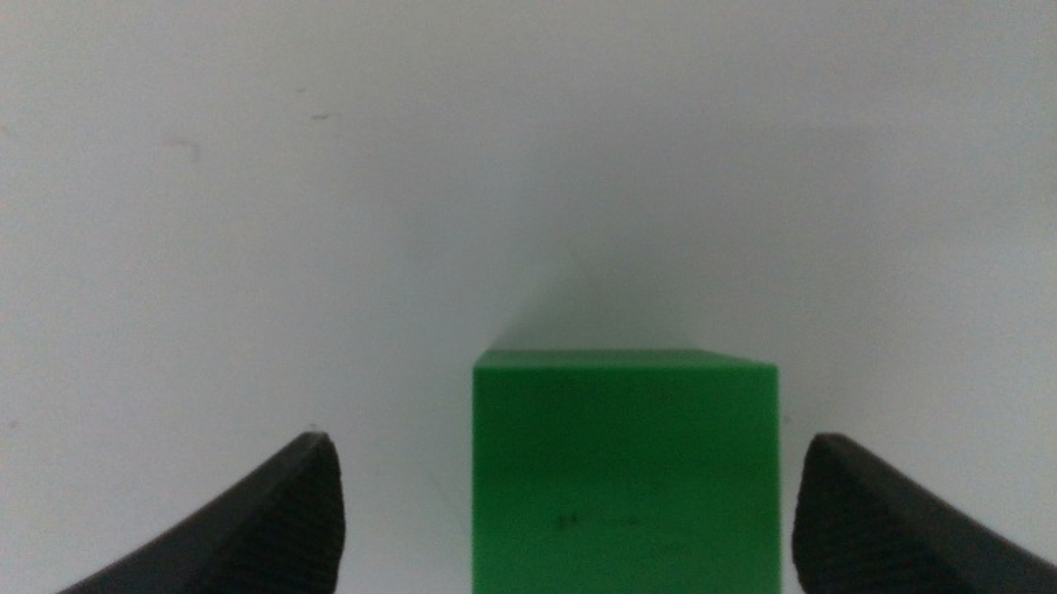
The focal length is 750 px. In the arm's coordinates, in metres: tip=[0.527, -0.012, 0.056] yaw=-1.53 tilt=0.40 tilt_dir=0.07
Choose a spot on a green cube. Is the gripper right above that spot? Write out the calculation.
Green cube: at (626, 471)
Where the gripper would land: (570, 492)
Offset right in the image ~ 0.009 m
Offset up in the image ~ 0.004 m
Image right, in the arm's axes = (cos(yaw), sin(yaw)) = (cos(-1.53), sin(-1.53)) = (0.041, -0.999)
Image up, in the arm's axes = (-sin(yaw), cos(yaw)) = (0.999, 0.041)
Move = offset right * image right + offset up * image up = 0.009 * (0.041, -0.999) + 0.004 * (0.999, 0.041) = (0.004, -0.009) m
Target = tip + move = (0.527, -0.012) + (0.004, -0.009) = (0.531, -0.021) m
Length of the move = sqrt(0.004**2 + (-0.009)**2) = 0.010 m
Lined up (within 0.02 m)? 0.010 < 0.02, so yes
